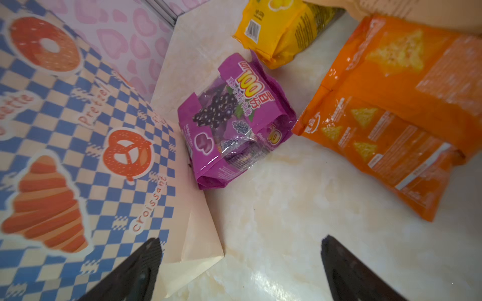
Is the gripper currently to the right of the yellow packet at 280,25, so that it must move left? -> no
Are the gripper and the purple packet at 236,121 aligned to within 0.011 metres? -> no
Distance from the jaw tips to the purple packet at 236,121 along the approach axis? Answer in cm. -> approx. 14.5 centimetres
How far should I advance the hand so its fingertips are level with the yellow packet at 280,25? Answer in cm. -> approx. 20.3 centimetres
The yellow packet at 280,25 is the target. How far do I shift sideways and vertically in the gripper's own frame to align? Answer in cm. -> right 5.6 centimetres and up 12.6 centimetres
